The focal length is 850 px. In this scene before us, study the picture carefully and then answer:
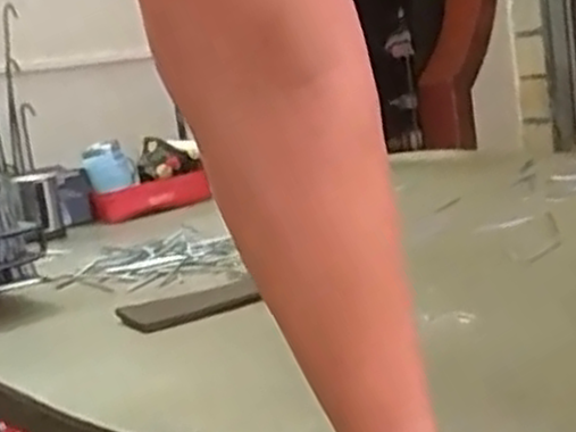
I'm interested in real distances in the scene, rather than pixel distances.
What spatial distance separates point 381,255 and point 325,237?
2.7 cm

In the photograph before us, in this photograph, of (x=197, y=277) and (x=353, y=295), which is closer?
(x=353, y=295)

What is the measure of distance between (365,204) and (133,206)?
1.47 metres

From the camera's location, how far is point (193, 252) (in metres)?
1.27

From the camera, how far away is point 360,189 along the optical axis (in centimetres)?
34.9

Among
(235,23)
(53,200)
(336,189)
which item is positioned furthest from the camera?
(53,200)

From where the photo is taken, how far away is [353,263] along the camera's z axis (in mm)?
359

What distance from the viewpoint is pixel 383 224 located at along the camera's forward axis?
1.179 ft

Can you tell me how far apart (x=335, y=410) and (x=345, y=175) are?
12.1 centimetres

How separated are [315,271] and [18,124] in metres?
2.43

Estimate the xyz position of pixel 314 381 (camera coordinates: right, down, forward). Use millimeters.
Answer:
(12, 77, 399)

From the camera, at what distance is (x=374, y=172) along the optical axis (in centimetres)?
35.1

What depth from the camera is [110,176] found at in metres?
1.79

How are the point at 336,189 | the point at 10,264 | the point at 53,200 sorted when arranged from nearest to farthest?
1. the point at 336,189
2. the point at 10,264
3. the point at 53,200

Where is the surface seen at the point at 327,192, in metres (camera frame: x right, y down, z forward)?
(0.016, -0.009, 0.346)

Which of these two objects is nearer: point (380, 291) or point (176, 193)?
point (380, 291)

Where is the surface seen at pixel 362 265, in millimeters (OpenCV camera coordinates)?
(32, 21, 360)

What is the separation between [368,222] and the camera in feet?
1.16

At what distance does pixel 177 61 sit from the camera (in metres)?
0.33

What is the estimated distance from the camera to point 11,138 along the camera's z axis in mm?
2647

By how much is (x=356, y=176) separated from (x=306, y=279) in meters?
0.05

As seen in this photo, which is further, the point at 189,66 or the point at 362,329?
the point at 362,329

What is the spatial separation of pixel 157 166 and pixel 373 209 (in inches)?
59.99
